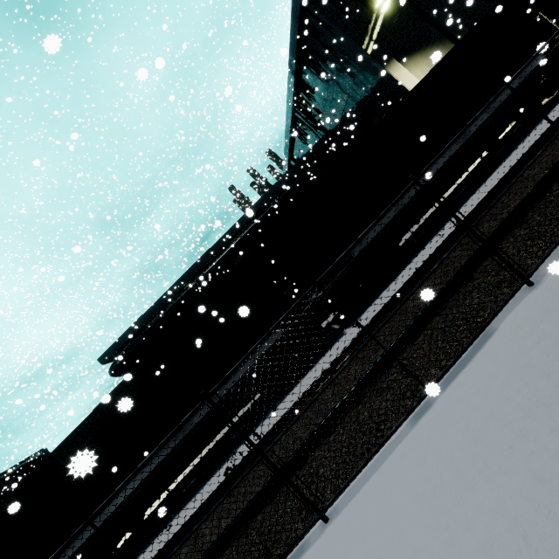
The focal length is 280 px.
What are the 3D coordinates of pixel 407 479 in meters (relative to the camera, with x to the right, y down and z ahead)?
(1.38, 2.15, 3.01)

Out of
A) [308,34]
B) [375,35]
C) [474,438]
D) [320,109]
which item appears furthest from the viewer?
[320,109]

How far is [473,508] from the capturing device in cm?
229

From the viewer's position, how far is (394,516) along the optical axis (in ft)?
9.20

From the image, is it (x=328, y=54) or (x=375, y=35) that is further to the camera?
(x=328, y=54)

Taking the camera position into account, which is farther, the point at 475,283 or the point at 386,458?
the point at 475,283

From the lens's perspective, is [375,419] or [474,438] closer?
[474,438]

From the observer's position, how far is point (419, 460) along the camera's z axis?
3.06m

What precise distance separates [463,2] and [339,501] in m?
29.5

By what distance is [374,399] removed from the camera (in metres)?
4.52

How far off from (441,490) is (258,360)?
654cm

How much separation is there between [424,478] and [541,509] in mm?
1056

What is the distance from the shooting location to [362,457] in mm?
3822

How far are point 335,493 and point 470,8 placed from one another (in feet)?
96.2

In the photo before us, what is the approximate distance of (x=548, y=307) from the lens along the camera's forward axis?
10.7 feet

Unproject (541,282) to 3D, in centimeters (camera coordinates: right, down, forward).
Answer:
(352, 4, 377)

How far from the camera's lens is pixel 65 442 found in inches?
344

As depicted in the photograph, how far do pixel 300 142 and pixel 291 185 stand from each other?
10785mm

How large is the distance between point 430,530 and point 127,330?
27.8m

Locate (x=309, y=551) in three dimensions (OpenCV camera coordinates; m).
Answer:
(0.36, 3.26, 3.35)

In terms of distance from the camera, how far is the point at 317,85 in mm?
24594

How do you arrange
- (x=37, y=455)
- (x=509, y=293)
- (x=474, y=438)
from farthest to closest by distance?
(x=37, y=455)
(x=509, y=293)
(x=474, y=438)

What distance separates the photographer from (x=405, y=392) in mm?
4113
